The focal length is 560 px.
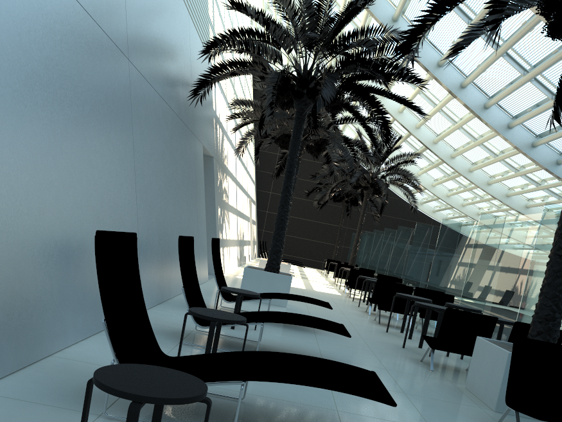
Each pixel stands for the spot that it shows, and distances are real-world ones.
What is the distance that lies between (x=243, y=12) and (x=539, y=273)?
681 centimetres

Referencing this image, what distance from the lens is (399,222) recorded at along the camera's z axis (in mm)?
36504

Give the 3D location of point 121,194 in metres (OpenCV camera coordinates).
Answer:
(-1.93, -0.19, 6.93)

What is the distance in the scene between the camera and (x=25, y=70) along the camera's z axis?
15.2ft

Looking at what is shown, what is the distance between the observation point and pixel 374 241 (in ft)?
83.5

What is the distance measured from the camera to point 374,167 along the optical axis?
958 inches

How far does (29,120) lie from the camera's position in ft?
15.1

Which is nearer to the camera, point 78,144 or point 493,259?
point 78,144

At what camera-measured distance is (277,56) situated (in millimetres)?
12532

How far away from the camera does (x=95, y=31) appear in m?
6.44

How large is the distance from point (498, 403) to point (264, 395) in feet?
8.61

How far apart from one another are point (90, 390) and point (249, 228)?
26.6m

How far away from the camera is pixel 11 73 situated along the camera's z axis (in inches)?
173

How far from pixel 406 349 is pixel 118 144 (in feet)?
17.2

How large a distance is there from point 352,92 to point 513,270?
4.73m

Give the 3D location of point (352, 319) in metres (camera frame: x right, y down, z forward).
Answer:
(1.50, 2.25, 11.48)

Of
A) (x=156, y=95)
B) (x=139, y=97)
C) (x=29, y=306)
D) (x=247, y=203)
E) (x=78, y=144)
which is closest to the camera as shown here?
(x=29, y=306)

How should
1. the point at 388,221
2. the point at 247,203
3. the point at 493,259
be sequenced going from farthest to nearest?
the point at 388,221 → the point at 247,203 → the point at 493,259

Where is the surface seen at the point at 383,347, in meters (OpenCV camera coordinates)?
(1.60, 2.10, 8.50)

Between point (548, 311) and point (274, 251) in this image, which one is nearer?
point (548, 311)

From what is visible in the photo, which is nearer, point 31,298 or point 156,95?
point 31,298

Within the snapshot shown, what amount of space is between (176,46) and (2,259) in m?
8.03

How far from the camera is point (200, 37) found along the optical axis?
14530 millimetres
